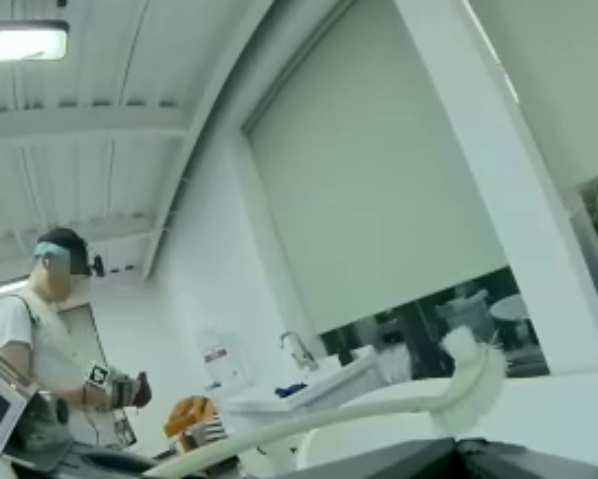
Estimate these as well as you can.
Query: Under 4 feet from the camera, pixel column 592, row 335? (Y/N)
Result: Y
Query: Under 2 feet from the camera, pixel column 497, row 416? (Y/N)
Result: N
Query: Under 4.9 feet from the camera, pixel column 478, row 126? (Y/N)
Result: Y
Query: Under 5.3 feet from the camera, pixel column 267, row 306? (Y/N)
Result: N
